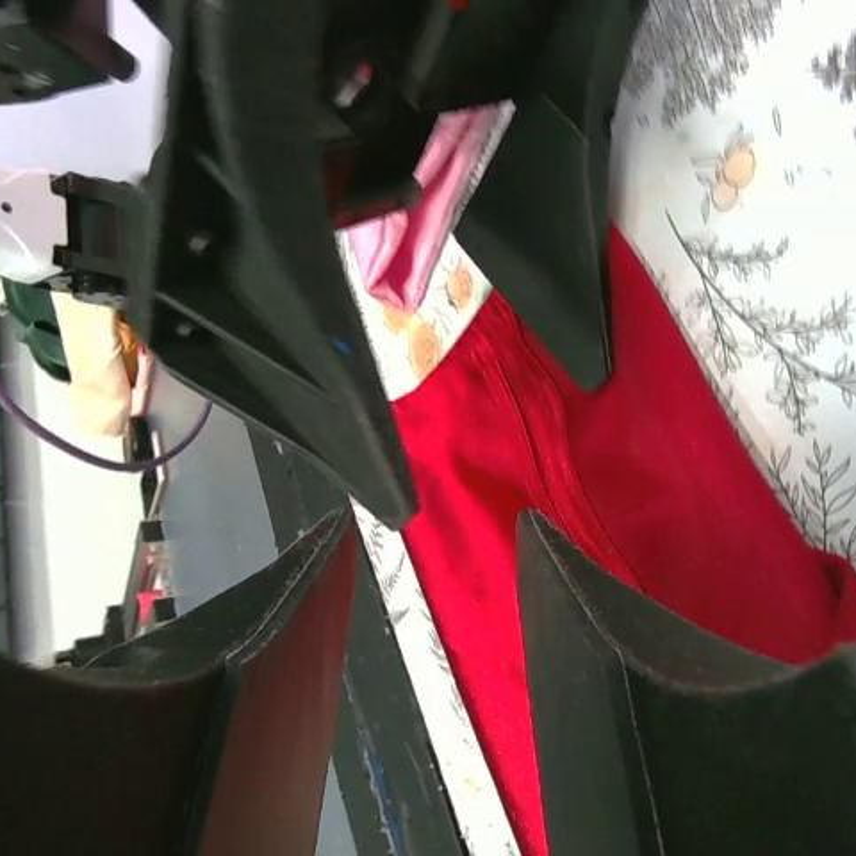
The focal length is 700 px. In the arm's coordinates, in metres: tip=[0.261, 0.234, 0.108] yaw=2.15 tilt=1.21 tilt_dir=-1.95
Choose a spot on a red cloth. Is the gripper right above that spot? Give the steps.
Red cloth: pixel (641, 468)
Going straight down, the gripper lands at: (707, 503)
Error right in the image ~ -0.023 m
Error up in the image ~ 0.008 m
Image right, in the arm's axes = (cos(yaw), sin(yaw)) = (cos(2.15), sin(2.15)) = (-0.547, 0.837)
Image up, in the arm's axes = (-sin(yaw), cos(yaw)) = (-0.837, -0.547)
Move = error right * image right + error up * image up = -0.023 * (-0.547, 0.837) + 0.008 * (-0.837, -0.547) = (0.006, -0.024) m
Goal = tip + move = (0.261, 0.234) + (0.006, -0.024) = (0.267, 0.210) m
Length of the move = sqrt(0.006**2 + (-0.024)**2) = 0.025 m
Lined up (within 0.02 m)? 0.025 >= 0.02, so no
